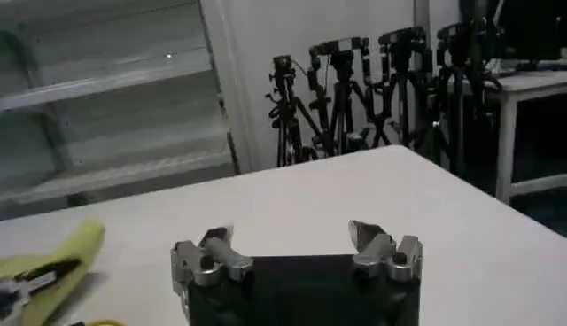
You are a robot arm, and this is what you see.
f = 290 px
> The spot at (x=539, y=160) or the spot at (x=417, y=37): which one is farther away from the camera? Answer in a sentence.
Comparing the spot at (x=539, y=160) with the spot at (x=417, y=37), the object at greater depth is the spot at (x=539, y=160).
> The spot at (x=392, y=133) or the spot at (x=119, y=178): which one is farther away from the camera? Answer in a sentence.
Comparing the spot at (x=392, y=133) with the spot at (x=119, y=178), the object at greater depth is the spot at (x=392, y=133).
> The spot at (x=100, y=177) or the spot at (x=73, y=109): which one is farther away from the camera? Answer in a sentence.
Comparing the spot at (x=100, y=177) with the spot at (x=73, y=109), the object at greater depth is the spot at (x=73, y=109).
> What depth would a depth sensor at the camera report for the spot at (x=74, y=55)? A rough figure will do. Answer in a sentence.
The distance from the camera to the spot at (x=74, y=55) is 1.4 m.
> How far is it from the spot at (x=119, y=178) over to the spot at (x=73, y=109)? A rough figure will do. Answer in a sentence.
distance from the spot at (x=119, y=178) to the spot at (x=73, y=109) is roughly 0.6 m
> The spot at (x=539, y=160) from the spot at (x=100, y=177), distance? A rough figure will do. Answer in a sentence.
A string stretched from the spot at (x=539, y=160) to the spot at (x=100, y=177) would measure 2.0 m.
